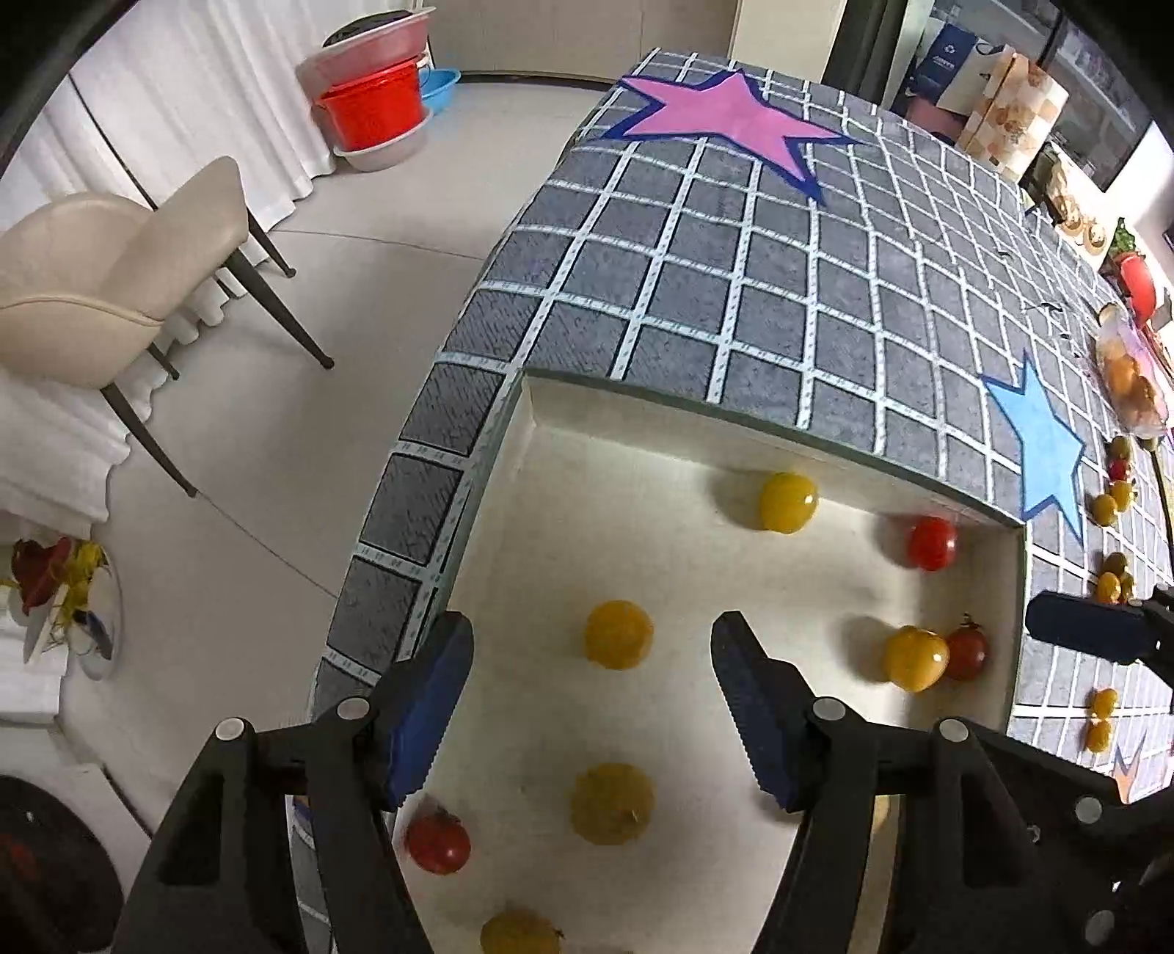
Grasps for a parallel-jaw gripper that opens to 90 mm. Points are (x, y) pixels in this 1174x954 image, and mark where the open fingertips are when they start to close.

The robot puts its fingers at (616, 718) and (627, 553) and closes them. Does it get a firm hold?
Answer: Yes

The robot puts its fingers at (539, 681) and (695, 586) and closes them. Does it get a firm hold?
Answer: Yes

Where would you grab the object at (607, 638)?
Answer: [[603, 699], [627, 572]]

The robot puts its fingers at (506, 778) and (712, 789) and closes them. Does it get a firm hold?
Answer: Yes

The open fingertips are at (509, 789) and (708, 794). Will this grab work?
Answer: Yes

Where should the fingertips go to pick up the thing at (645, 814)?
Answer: [[536, 801], [683, 780]]

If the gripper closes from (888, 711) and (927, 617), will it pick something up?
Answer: Yes

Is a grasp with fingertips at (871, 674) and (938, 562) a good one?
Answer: No

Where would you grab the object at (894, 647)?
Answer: [[897, 718], [910, 599]]

